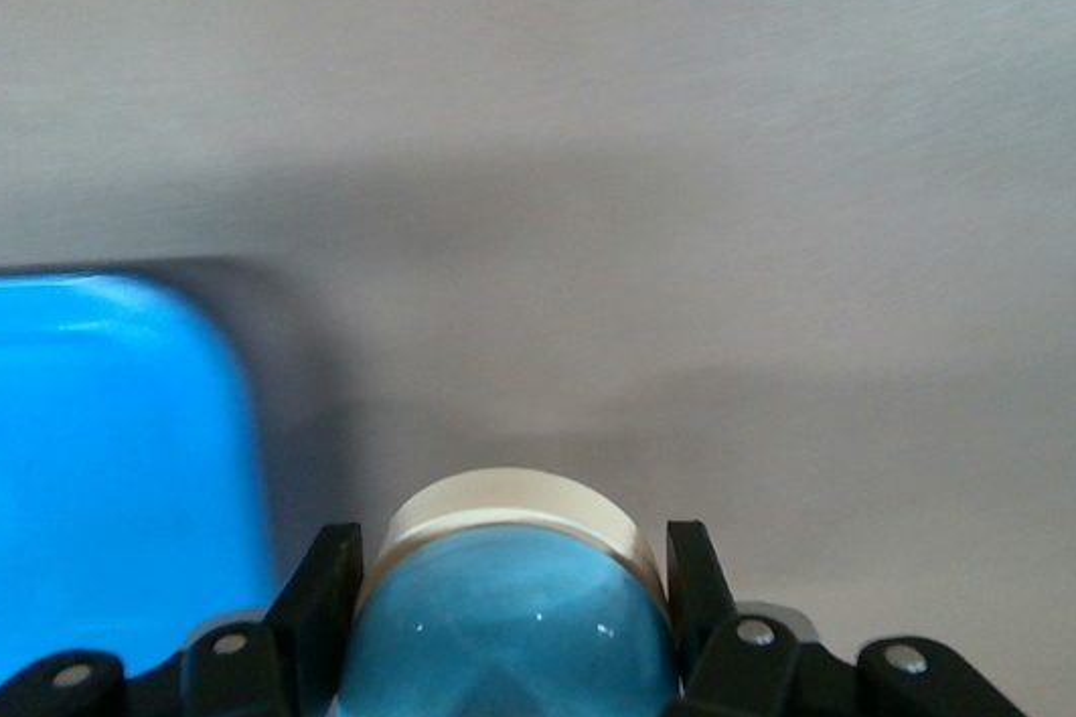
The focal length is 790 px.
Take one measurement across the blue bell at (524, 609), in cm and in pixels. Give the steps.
Real size ≈ 5.1 cm
Edges: (357, 609), (665, 609)
Size in pixels = 665 − 357 = 308 px
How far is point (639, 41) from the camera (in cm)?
20.4
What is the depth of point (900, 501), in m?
0.221
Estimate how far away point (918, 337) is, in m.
0.213
